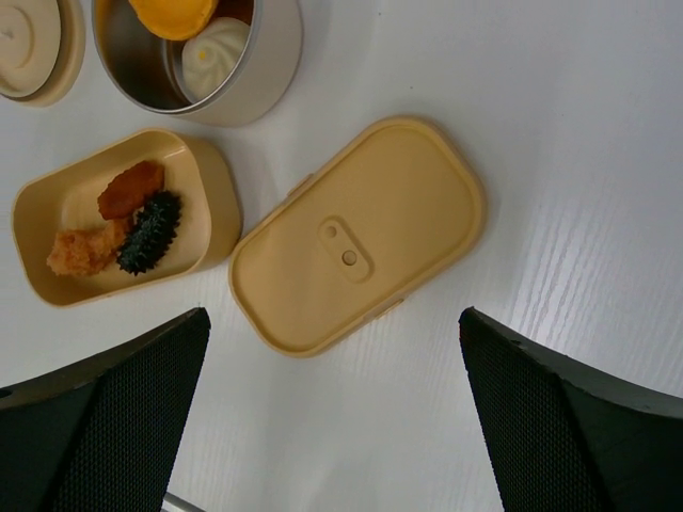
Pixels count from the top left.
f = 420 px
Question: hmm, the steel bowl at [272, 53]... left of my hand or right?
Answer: left

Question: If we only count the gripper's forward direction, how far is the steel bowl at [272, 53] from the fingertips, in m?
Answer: ~0.164 metres

